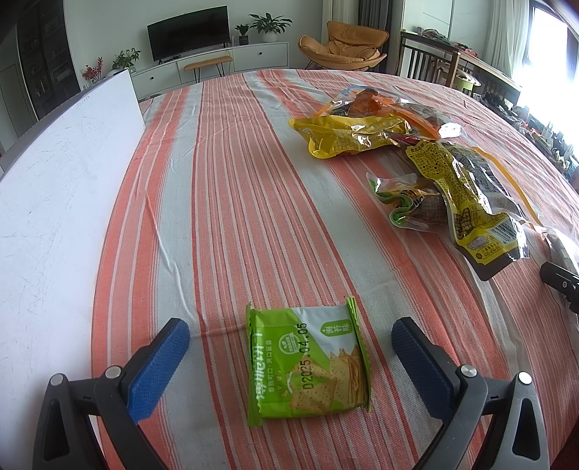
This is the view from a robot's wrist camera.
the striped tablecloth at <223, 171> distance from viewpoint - 18.8 cm
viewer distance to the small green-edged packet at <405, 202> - 13.6 cm
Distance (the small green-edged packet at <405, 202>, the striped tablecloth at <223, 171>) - 14.1 cm
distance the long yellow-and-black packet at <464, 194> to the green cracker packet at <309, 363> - 14.3 cm
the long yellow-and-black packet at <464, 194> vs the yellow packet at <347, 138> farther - The yellow packet
